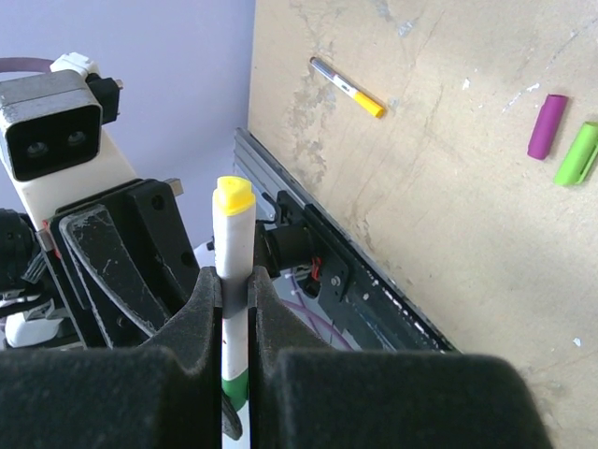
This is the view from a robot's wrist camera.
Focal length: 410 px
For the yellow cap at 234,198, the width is 1.1 centimetres.
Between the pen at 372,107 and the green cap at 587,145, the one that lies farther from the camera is the pen.
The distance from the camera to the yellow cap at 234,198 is 11.6 centimetres.
